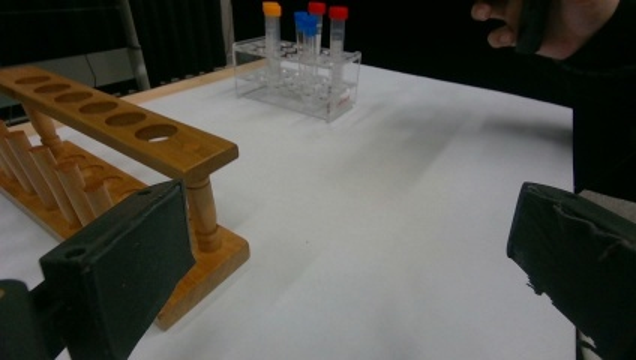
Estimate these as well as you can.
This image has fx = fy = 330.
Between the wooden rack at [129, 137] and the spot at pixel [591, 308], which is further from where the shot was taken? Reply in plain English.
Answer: Looking at the spot at pixel [591, 308] and the wooden rack at [129, 137], the one further back is the wooden rack at [129, 137].
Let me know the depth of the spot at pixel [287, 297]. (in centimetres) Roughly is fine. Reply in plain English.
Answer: In this image, the depth of the spot at pixel [287, 297] is roughly 20 cm.
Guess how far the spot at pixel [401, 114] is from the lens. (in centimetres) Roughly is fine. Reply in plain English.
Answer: Looking through the camera, the spot at pixel [401, 114] is about 45 cm away.
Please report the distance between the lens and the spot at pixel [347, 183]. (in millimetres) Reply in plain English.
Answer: The spot at pixel [347, 183] is at a depth of 302 mm.
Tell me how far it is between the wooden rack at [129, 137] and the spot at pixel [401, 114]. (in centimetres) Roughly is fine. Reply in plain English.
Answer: Measured in 3D, the distance from the wooden rack at [129, 137] to the spot at pixel [401, 114] is 35 cm.
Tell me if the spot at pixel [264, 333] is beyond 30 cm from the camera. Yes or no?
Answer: No
